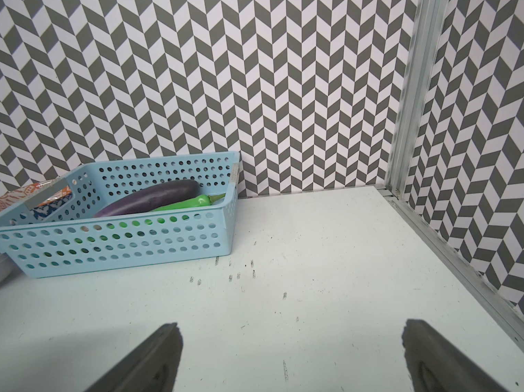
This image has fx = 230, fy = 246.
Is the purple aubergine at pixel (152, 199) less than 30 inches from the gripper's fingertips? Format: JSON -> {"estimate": true}
